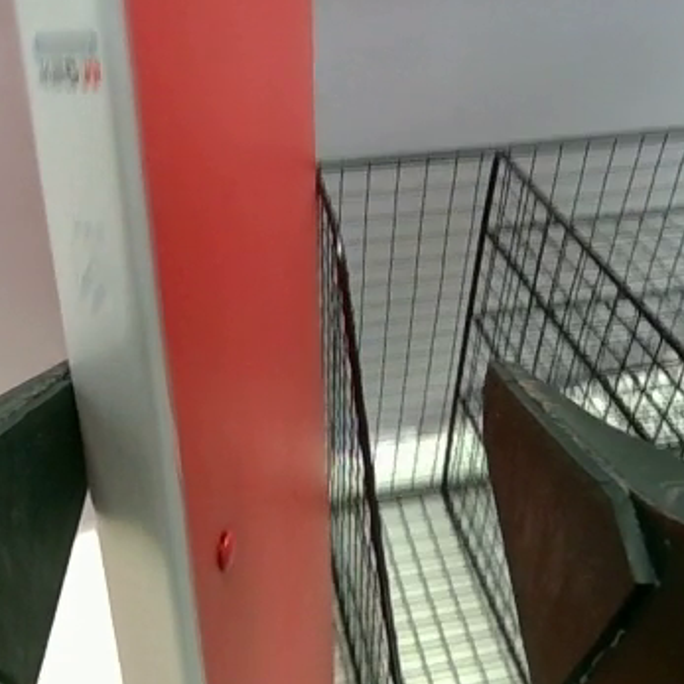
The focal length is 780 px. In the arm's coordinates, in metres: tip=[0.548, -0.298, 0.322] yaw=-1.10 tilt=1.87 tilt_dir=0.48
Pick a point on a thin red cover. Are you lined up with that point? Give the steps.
Thin red cover: pixel (219, 18)
Where the gripper would land, going straight down: (289, 583)
Offset right in the picture ≈ -0.014 m
Offset up in the picture ≈ 0.031 m
Picture right, in the arm's axes = (cos(yaw), sin(yaw)) = (cos(-1.10), sin(-1.10)) = (0.454, -0.891)
Picture up, in the arm's axes = (-sin(yaw), cos(yaw)) = (0.891, 0.454)
Move = offset right · picture right + offset up · picture up = -0.014 · (0.454, -0.891) + 0.031 · (0.891, 0.454) = (0.021, 0.027) m
Goal = tip + move = (0.548, -0.298) + (0.021, 0.027) = (0.569, -0.271) m
Distance to move = √(0.021² + 0.027²) = 0.034 m
Lined up (within 0.02 m)? 0.034 ≥ 0.02, so no
